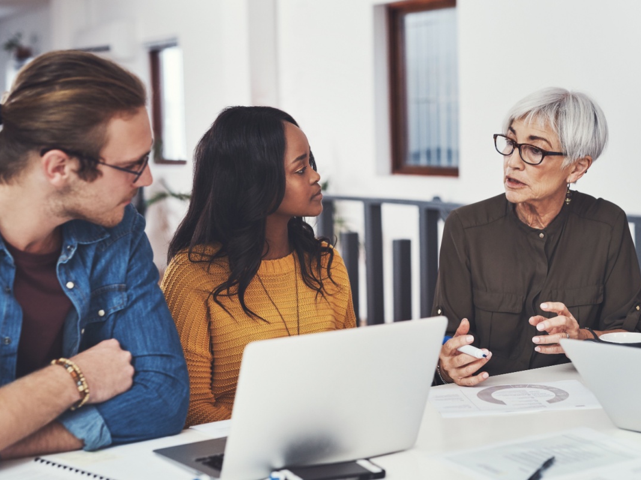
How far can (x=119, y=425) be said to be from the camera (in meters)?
1.41

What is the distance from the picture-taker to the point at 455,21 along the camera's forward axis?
5116 mm

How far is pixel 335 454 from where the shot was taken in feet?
4.23

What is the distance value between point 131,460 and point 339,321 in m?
0.88

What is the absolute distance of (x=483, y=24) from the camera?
15.1ft

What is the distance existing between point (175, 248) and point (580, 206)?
109 cm

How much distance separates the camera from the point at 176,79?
25.3ft

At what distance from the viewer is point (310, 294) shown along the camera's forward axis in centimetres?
205

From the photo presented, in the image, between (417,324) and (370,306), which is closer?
(417,324)

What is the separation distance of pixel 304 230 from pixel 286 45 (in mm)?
4450

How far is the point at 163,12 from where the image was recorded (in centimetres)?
747

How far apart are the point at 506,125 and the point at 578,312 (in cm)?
53

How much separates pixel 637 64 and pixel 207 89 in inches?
160

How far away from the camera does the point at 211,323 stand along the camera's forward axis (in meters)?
1.89

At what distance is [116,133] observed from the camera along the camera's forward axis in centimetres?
147

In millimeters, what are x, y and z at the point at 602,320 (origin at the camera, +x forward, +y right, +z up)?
(2173, 737, -211)

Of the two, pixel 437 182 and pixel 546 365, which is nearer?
pixel 546 365

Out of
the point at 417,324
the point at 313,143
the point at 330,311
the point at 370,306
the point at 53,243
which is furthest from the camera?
the point at 313,143

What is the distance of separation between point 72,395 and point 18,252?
29 centimetres

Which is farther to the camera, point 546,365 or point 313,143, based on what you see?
point 313,143

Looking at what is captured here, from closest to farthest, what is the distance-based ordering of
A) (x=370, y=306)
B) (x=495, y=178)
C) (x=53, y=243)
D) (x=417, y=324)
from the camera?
(x=417, y=324) < (x=53, y=243) < (x=370, y=306) < (x=495, y=178)

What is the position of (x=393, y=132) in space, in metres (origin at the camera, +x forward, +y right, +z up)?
(5.68, 0.50, 0.74)

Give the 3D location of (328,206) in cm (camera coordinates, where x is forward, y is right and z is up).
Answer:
(401, 4, 16)
